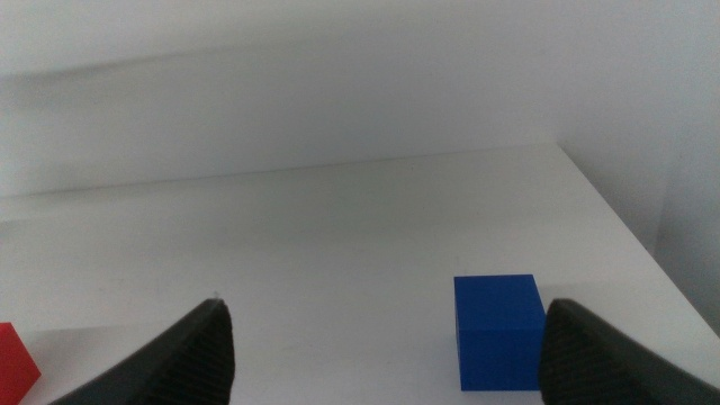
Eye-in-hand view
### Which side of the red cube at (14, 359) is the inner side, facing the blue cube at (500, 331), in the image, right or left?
Right.

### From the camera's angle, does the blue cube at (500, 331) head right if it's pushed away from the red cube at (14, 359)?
Yes.

